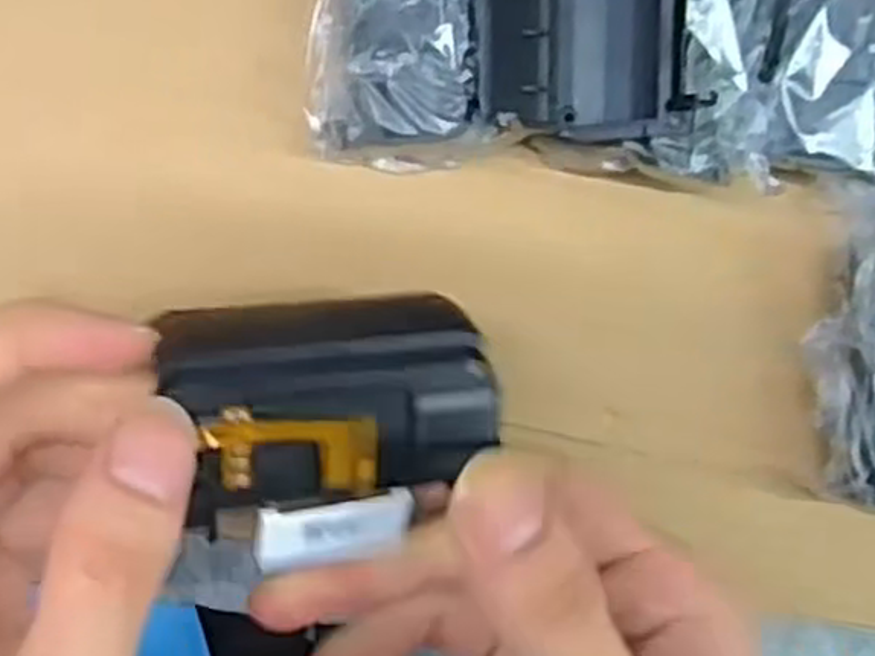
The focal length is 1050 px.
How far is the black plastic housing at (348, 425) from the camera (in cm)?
20.8
